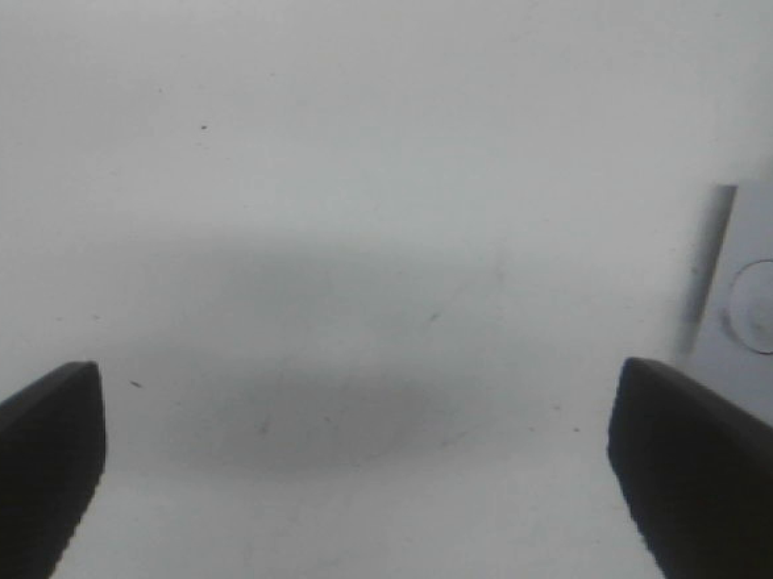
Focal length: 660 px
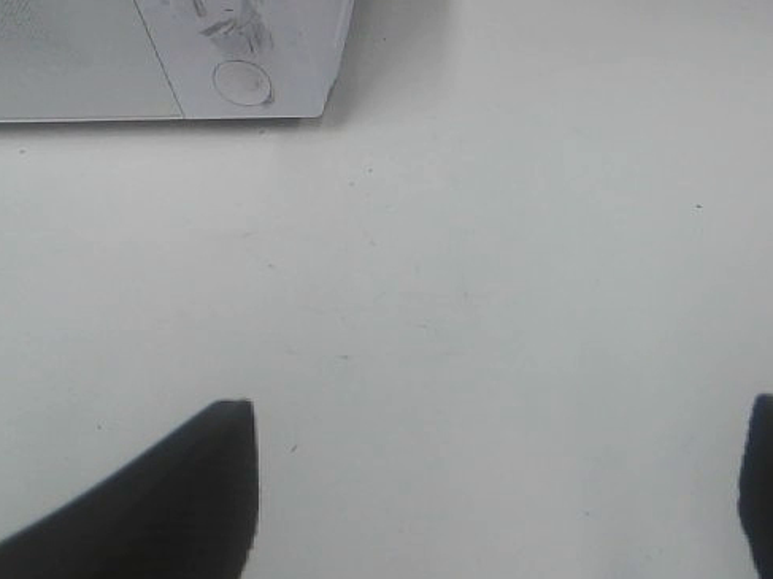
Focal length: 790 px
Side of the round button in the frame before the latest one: right.
